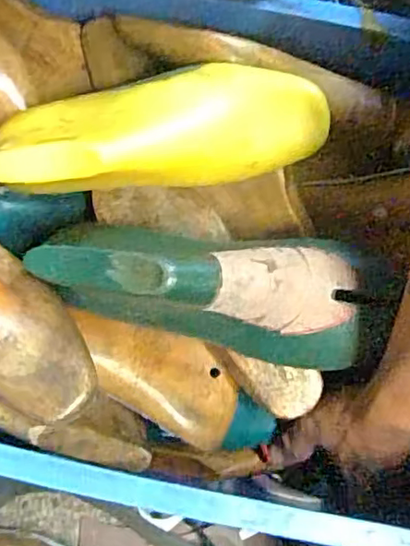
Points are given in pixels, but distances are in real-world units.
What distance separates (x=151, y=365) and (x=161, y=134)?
0.546 ft

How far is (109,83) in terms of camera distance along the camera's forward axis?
1.444 ft

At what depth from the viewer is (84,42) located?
0.44 m

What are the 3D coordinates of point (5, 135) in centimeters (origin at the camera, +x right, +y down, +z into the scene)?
(-13.5, -9.2, 39.6)

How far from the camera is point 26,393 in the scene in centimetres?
35.3

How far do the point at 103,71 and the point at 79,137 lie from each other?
9.5 cm

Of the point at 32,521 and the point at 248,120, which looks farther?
the point at 32,521

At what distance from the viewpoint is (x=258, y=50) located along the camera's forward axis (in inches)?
16.64

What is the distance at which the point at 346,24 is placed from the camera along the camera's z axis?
1.476 ft

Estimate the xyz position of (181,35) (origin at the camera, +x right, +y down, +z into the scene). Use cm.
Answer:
(-1.8, -16.8, 43.1)

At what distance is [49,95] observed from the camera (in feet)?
1.46

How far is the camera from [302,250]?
39.1 cm

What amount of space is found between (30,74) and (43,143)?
10.0 cm

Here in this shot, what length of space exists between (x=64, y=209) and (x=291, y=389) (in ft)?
0.70

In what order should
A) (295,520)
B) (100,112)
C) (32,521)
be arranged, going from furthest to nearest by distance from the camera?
(32,521), (100,112), (295,520)

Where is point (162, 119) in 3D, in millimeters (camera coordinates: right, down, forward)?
(-28, -97, 382)

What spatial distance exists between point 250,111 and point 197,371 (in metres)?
0.19

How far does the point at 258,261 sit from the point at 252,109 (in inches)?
4.24

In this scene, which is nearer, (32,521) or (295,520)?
(295,520)

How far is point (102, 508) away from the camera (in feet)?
1.93

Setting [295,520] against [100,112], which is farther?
[100,112]

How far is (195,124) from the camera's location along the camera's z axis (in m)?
0.39

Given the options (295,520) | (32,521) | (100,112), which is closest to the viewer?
(295,520)
